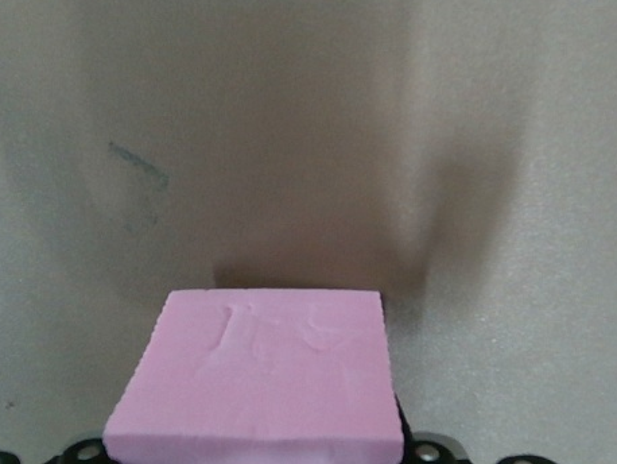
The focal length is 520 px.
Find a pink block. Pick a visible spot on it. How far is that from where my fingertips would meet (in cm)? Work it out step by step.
Where the fingertips would meet: pixel (273, 421), depth ~ 16.4 cm
Pink block: pixel (252, 430), depth ~ 10.6 cm
Forward = object depth - fingertip depth = 10.6 - 16.4 = -5.8 cm
Right of the fingertips ~ -0.1 cm
Down from the fingertips ~ -2.0 cm
Total distance = sqrt(forward**2 + right**2 + down**2) = sqrt((-5.8)**2 + (-0.1)**2 + (-2.0)**2) = 6.1 cm
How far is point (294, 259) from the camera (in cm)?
15.5
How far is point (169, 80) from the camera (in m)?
0.14
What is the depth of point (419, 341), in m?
0.16
